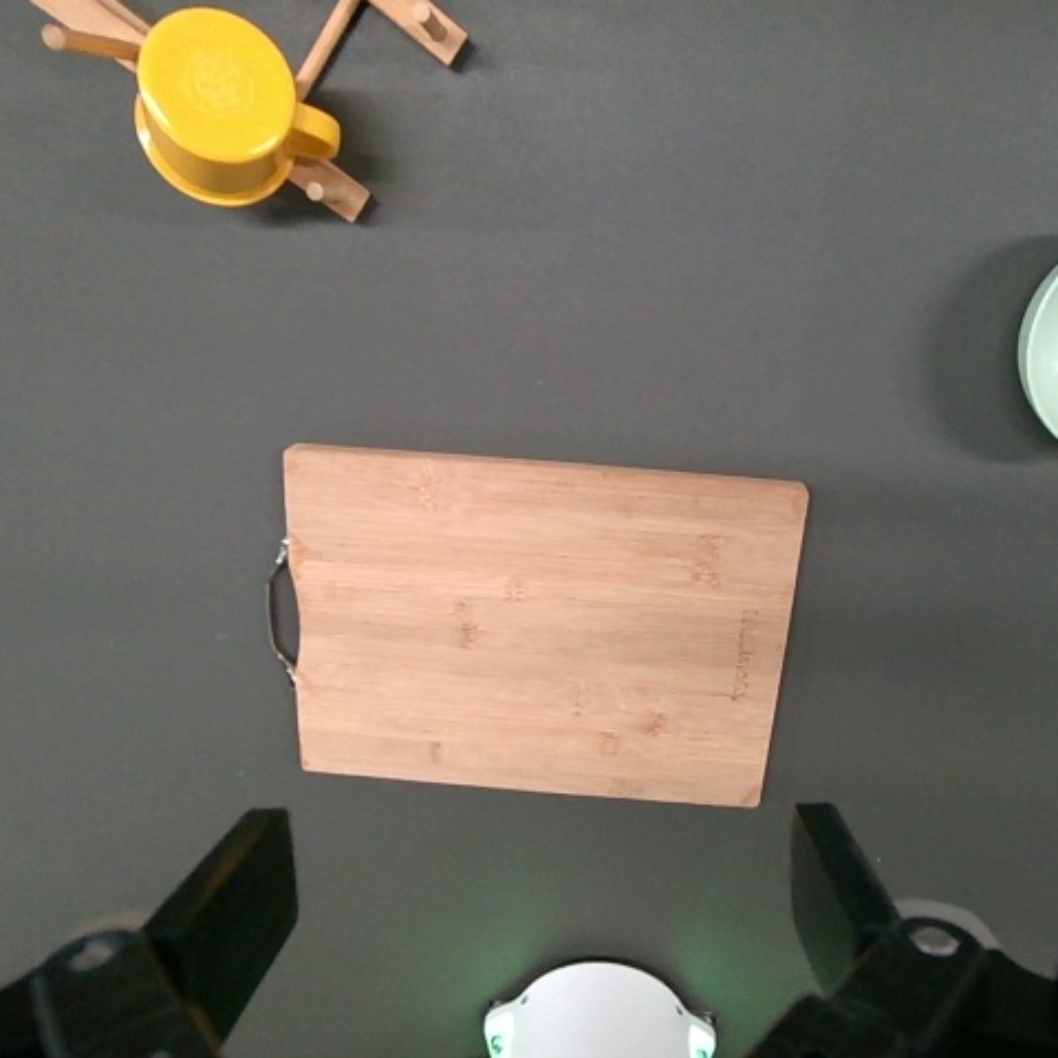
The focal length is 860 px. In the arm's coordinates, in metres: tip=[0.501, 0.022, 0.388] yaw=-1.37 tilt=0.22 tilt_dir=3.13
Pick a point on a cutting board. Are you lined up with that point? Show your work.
Cutting board: at (521, 627)
Spot straight below the gripper: (611, 448)
Error right in the image: about -0.062 m
Error up in the image: about -0.118 m
Image right, in the arm's axes = (cos(yaw), sin(yaw)) = (cos(-1.37), sin(-1.37)) = (0.199, -0.980)
Image up, in the arm's axes = (-sin(yaw), cos(yaw)) = (0.980, 0.199)
Move = error right * image right + error up * image up = -0.062 * (0.199, -0.980) + (-0.118) * (0.980, 0.199) = (-0.128, 0.037) m
Goal = tip + move = (0.501, 0.022) + (-0.128, 0.037) = (0.373, 0.059) m
Length of the move = sqrt((-0.128)^2 + 0.037^2) = 0.133 m
Lined up (within 0.02 m)? 0.133 >= 0.02, so no
